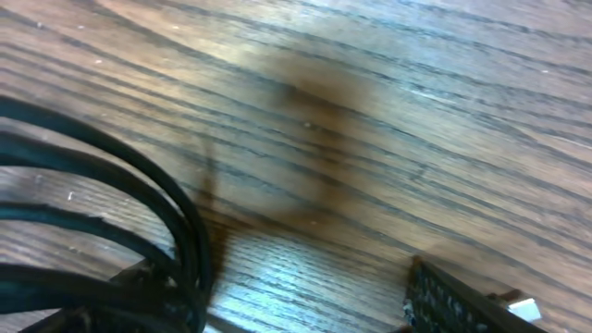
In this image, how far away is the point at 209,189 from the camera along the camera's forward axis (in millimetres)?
100

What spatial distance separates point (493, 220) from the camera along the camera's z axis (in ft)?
0.302

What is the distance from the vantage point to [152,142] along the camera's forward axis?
0.099 metres

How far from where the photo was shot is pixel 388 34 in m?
0.086

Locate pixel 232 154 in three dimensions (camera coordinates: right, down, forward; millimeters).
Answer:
(-20, -3, 97)

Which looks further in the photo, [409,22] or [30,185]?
[30,185]

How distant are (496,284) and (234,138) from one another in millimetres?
96

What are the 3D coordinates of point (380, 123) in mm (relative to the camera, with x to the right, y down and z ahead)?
(26, -13, 90)

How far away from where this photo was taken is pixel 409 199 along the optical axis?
94mm

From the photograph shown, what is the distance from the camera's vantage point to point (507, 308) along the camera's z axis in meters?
0.095

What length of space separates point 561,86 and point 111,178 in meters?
0.134

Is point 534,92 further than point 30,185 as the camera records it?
No

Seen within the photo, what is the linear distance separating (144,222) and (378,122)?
86mm

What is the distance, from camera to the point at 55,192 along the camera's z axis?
107 mm

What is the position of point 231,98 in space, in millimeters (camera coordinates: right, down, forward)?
(-19, -21, 94)

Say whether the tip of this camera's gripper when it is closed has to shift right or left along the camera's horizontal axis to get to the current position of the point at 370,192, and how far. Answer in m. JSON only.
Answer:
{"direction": "right", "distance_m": 0.024}

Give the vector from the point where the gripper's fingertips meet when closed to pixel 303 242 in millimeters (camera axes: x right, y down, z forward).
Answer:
(4, -9, 5)

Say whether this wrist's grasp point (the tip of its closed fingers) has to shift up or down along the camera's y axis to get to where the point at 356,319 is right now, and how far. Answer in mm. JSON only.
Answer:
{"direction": "down", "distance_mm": 18}

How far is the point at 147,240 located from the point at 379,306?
8.3cm

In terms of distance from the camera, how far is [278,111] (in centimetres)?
9.3

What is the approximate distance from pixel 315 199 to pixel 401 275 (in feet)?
0.125

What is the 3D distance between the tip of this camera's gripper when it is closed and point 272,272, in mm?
11

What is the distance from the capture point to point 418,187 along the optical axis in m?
0.093

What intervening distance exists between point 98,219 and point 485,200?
128 mm
